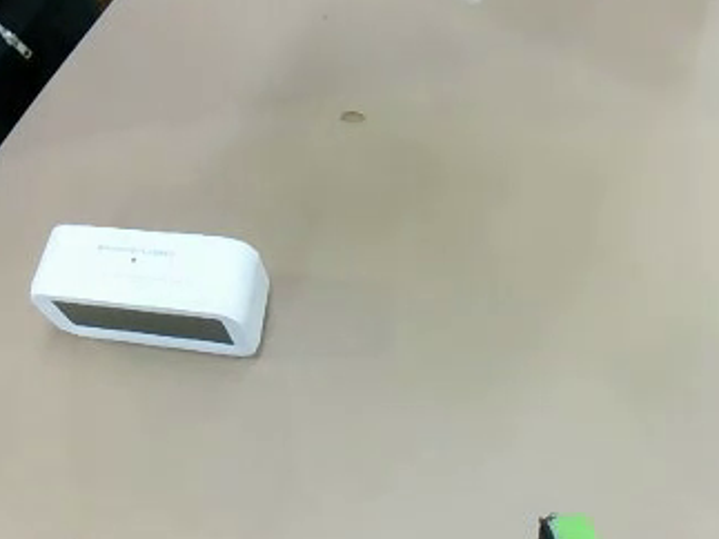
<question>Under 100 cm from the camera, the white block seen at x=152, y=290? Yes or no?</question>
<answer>yes</answer>
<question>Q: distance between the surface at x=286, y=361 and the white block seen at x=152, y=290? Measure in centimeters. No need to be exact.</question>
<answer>10 cm</answer>
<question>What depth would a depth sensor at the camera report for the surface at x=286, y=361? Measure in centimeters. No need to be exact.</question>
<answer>49 cm</answer>
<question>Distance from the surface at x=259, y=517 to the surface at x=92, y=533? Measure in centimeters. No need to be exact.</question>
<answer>11 cm</answer>
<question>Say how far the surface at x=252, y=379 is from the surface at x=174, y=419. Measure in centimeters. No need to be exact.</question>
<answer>5 cm</answer>
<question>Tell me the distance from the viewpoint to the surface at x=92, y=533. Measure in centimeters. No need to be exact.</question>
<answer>45 cm</answer>
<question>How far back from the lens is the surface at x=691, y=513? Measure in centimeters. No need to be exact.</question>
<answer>44 cm</answer>
